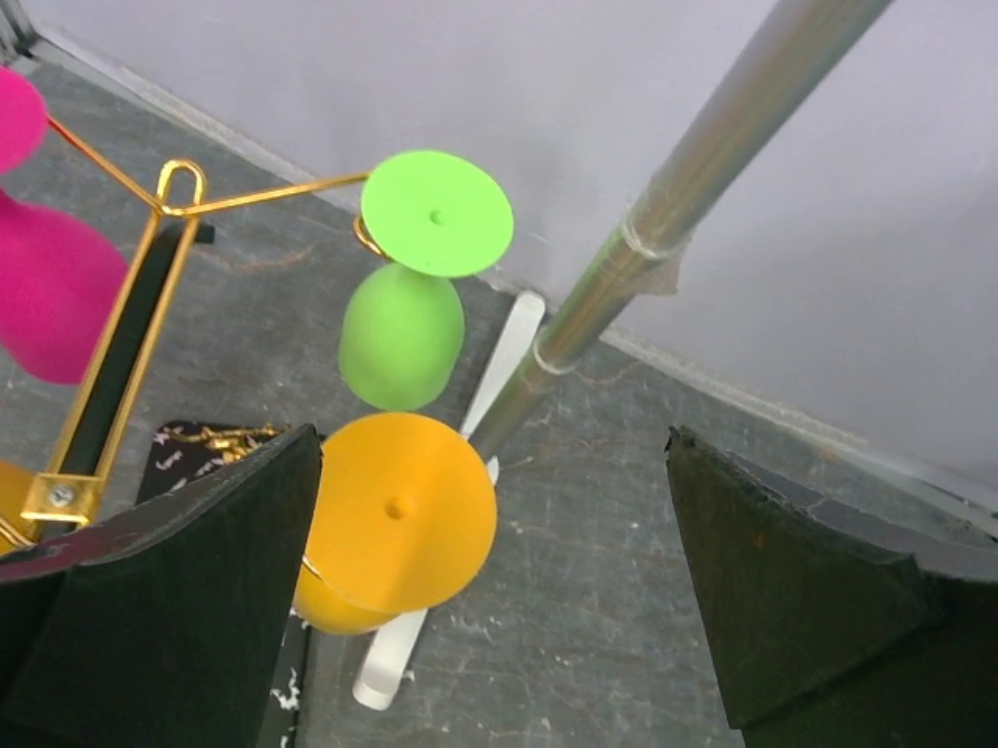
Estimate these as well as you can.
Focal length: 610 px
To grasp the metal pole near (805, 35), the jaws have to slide right.
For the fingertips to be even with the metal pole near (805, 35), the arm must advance 2.5in.
